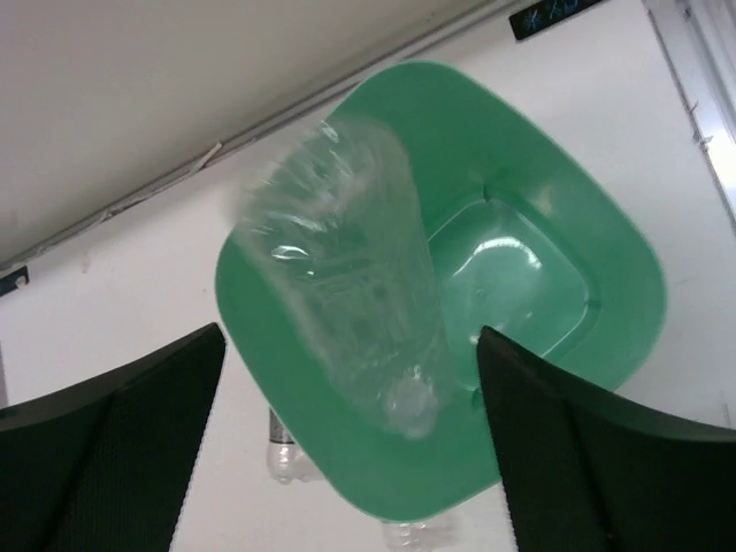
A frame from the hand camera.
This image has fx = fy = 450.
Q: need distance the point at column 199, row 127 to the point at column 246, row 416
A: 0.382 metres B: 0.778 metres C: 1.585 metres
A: A: 0.382 metres
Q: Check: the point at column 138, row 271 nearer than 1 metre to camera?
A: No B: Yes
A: B: Yes
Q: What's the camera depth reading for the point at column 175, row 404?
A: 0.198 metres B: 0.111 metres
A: B: 0.111 metres
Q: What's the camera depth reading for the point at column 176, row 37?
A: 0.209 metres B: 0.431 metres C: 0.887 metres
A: B: 0.431 metres
